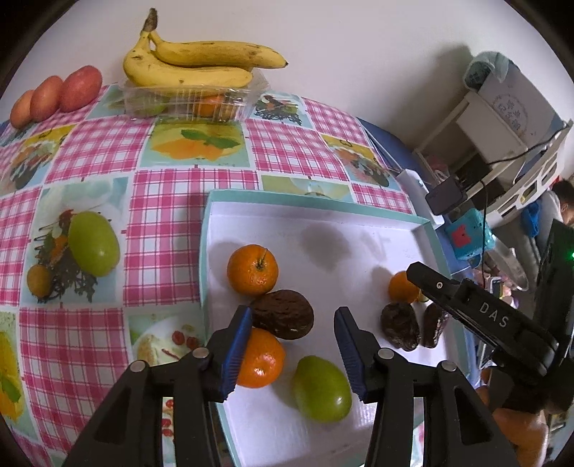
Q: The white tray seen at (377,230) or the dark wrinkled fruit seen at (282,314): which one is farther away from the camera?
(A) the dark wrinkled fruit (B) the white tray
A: (B)
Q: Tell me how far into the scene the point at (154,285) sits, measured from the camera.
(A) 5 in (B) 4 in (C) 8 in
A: (A)
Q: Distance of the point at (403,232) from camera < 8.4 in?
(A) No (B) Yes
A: (A)
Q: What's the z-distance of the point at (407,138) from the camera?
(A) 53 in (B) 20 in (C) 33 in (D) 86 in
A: (B)
